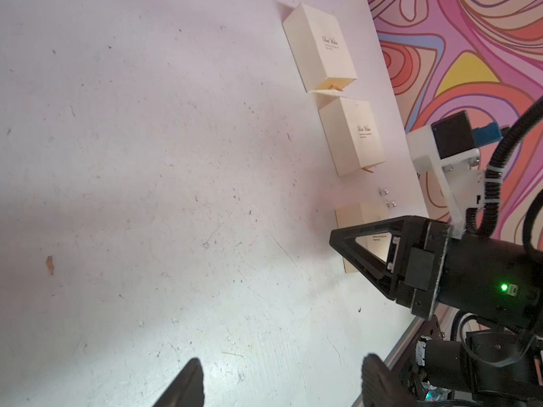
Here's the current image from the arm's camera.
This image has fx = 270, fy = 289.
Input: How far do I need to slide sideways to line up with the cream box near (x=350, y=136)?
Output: right 9.3 cm
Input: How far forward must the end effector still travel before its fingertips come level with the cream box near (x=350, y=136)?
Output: 29.6 cm
